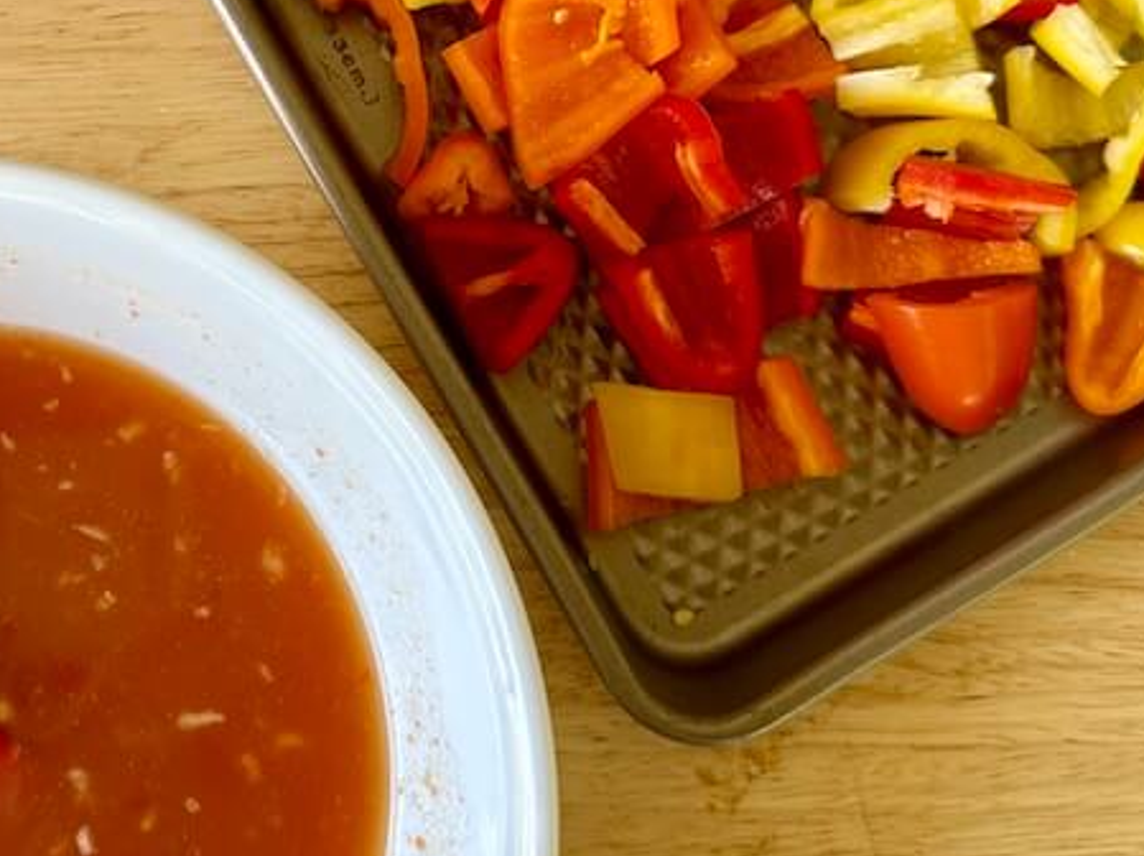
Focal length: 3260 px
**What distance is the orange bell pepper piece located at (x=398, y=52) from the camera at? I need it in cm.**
73.4 centimeters

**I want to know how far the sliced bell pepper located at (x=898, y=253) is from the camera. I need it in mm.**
732 millimeters

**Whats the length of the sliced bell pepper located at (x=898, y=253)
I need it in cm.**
5.3 centimeters

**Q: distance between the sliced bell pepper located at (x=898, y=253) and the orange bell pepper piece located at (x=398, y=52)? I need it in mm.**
121 millimeters

